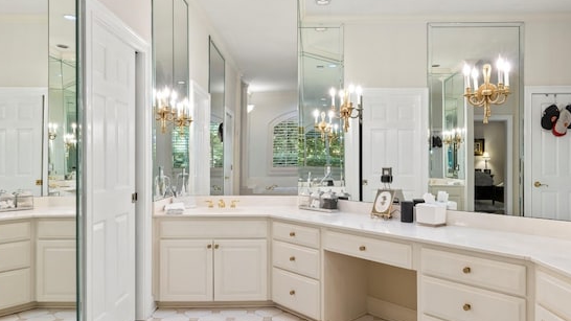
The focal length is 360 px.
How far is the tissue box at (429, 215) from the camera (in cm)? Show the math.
Endpoints: (415, 214), (447, 214)
Real span ≈ 22.1 cm
Span in pixels = 447 − 415 = 32 px
Distance = focal length × real span ÷ span in pixels = 360 × 22.1 ÷ 32 = 248.6 cm
